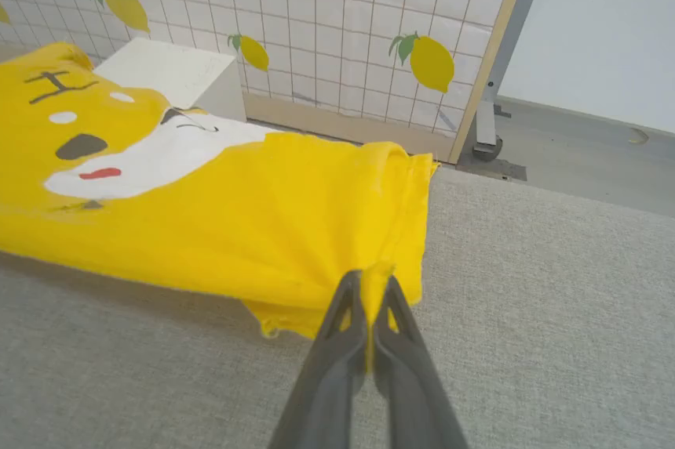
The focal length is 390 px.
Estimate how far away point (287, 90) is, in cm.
78.7
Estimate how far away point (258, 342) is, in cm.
17.5
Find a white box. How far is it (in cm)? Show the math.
Location: (175, 70)
Edges: (104, 60), (241, 88)
Apparent size = √((241 − 104)² + (88 − 60)²) = 140 px
Physical size ≈ 25.3 cm
Distance from the camera = focal length × physical size / apparent size = 390 × 25.3 / 140 = 70.5 cm
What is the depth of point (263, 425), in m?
0.153
